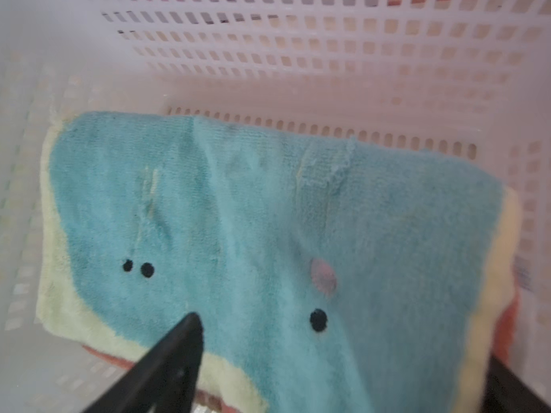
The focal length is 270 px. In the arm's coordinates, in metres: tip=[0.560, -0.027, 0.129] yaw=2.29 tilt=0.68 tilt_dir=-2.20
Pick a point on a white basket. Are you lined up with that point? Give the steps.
White basket: at (525, 59)
Spot straight below the gripper: (319, 311)
Gap right in the image ≈ 0.102 m
Gap up in the image ≈ 0.107 m
Image right, in the arm's axes = (cos(yaw), sin(yaw)) = (cos(2.29), sin(2.29)) = (-0.659, 0.752)
Image up, in the arm's axes = (-sin(yaw), cos(yaw)) = (-0.752, -0.659)
Move = gap right × image right + gap up × image up = 0.102 × (-0.659, 0.752) + 0.107 × (-0.752, -0.659) = (-0.148, 0.006) m
Target = tip + move = (0.560, -0.027) + (-0.148, 0.006) = (0.412, -0.021) m
Distance to move = √((-0.148)² + 0.006²) = 0.148 m
Lined up (within 0.02 m)? 0.148 ≥ 0.02, so no
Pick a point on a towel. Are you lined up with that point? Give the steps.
Towel: at (334, 250)
Spot straight below the gripper: (319, 311)
Gap right in the image ≈ 0.007 m
Gap up in the image ≈ 0.023 m
Image right, in the arm's axes = (cos(yaw), sin(yaw)) = (cos(2.29), sin(2.29)) = (-0.659, 0.752)
Image up, in the arm's axes = (-sin(yaw), cos(yaw)) = (-0.752, -0.659)
Move = gap right × image right + gap up × image up = 0.007 × (-0.659, 0.752) + 0.023 × (-0.752, -0.659) = (-0.022, -0.010) m
Target = tip + move = (0.560, -0.027) + (-0.022, -0.010) = (0.538, -0.037) m
Distance to move = √((-0.022)² + (-0.010)²) = 0.024 m
Lined up (within 0.02 m)? 0.024 ≥ 0.02, so no
